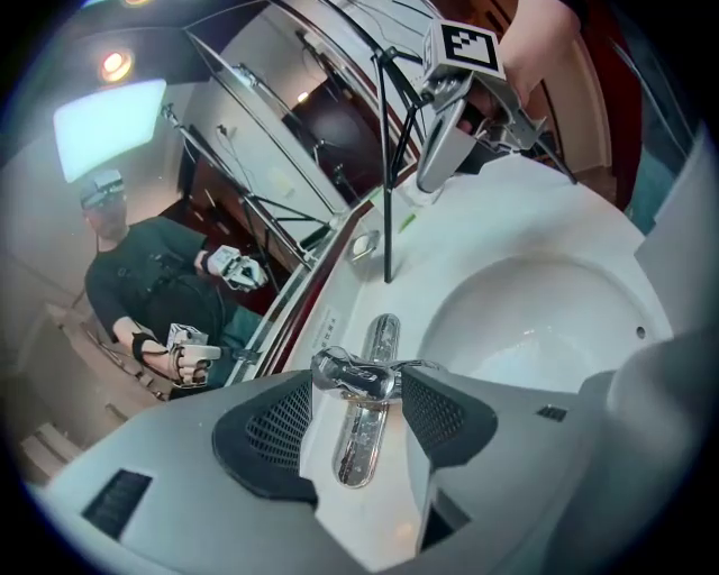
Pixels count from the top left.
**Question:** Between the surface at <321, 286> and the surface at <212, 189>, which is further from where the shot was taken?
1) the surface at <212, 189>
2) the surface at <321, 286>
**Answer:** 1

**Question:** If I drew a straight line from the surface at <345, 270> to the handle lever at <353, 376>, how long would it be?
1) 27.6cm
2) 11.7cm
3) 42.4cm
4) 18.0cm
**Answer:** 1

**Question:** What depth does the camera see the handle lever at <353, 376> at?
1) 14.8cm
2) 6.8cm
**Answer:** 1

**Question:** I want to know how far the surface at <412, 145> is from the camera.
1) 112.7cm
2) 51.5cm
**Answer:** 2

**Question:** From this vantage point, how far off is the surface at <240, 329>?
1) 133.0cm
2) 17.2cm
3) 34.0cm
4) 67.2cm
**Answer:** 4

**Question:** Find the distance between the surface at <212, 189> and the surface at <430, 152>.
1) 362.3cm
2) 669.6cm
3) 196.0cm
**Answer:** 3

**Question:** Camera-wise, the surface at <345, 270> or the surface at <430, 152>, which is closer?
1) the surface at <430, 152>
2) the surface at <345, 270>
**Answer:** 1

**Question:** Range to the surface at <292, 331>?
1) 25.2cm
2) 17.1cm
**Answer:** 1

